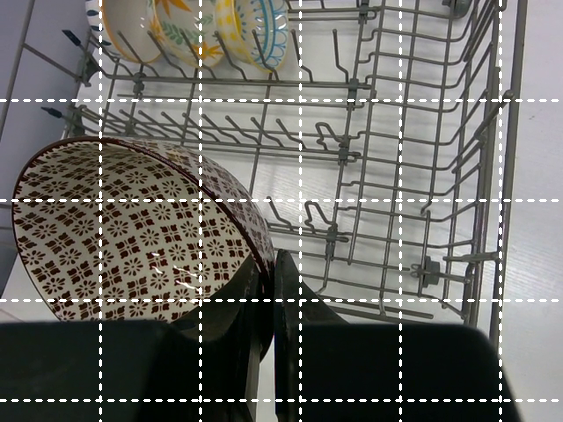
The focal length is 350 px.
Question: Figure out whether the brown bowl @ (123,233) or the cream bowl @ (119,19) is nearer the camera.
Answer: brown bowl

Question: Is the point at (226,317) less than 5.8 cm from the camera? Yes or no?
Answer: No

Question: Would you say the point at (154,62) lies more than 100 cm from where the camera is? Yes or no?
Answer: No

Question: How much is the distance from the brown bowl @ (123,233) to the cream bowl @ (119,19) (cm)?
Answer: 35.6

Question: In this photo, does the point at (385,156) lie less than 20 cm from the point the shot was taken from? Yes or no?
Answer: No

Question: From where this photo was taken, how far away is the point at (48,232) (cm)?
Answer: 15.5

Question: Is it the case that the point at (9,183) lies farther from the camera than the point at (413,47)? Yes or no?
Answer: Yes

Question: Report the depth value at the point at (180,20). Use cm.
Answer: 45.3

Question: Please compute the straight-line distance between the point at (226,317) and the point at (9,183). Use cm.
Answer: 62.0

